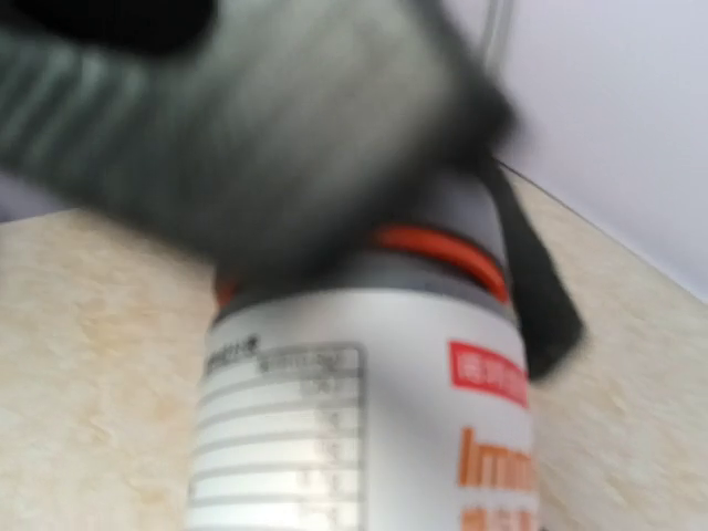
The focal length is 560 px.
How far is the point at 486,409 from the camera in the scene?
66mm

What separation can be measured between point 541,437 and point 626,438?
7.1 cm

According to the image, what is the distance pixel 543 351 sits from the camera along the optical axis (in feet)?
0.363

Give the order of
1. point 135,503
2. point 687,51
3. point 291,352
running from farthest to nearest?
point 687,51 > point 135,503 > point 291,352

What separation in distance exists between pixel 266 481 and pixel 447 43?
0.164 feet

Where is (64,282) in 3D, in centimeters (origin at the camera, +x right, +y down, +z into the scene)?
(-26.3, 1.6, 49.0)

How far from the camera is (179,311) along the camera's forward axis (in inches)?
18.65

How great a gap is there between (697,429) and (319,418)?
0.461 metres

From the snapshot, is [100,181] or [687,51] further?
[687,51]

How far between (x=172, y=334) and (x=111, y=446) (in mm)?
118

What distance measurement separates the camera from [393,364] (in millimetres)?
64

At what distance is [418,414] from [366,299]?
0.60 inches

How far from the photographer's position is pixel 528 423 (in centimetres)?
7.5

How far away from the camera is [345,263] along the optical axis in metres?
0.072

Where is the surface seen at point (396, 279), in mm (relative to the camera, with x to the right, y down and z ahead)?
(6, 2, 70)

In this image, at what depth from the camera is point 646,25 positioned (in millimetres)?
579

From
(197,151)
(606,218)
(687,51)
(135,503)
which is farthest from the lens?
(606,218)

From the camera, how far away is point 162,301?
482 millimetres

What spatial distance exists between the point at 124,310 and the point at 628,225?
58.7 cm

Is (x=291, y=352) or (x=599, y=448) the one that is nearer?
(x=291, y=352)

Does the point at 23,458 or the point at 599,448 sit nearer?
the point at 23,458

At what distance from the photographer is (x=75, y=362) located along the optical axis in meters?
0.410

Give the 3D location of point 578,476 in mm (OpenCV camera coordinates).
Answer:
(160, 147, 364)
